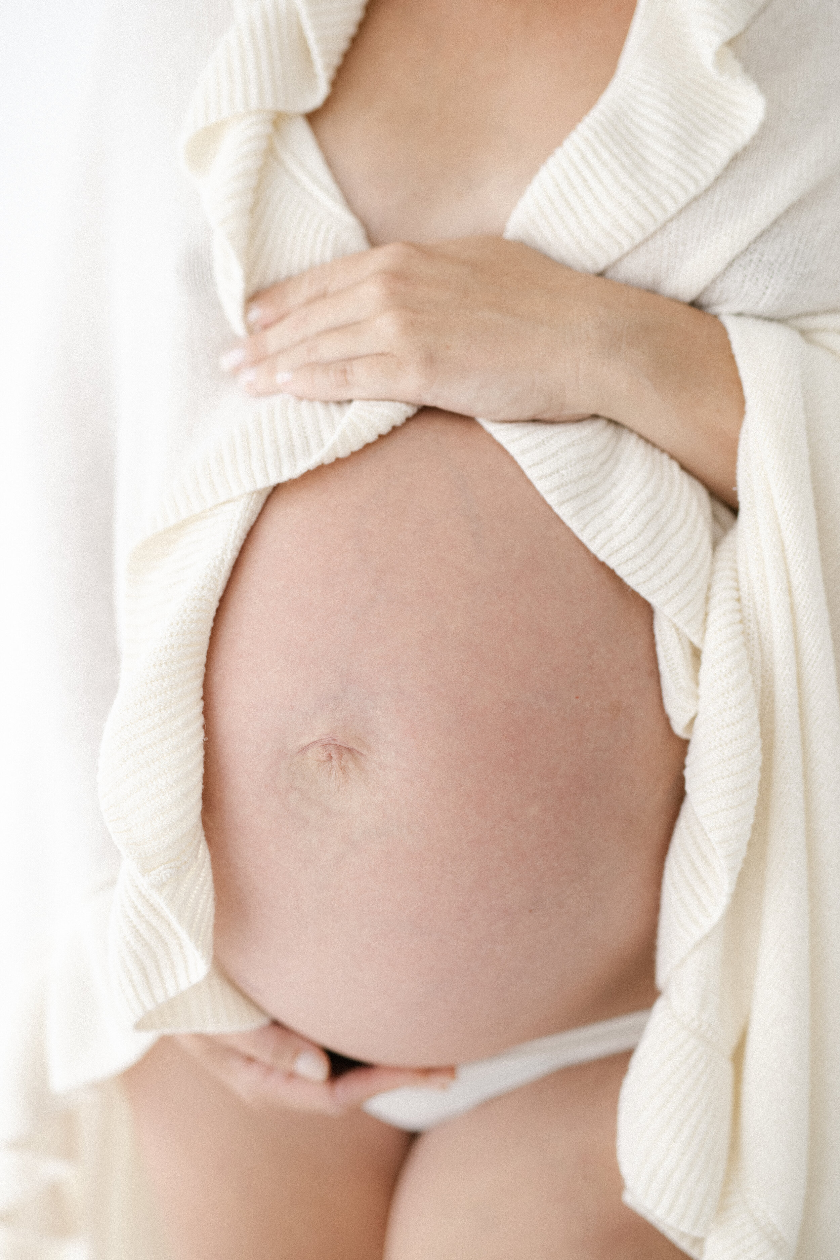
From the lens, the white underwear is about 68cm away.
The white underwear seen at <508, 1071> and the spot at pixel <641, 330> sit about 37cm from each other.
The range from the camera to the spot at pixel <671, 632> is 57cm.
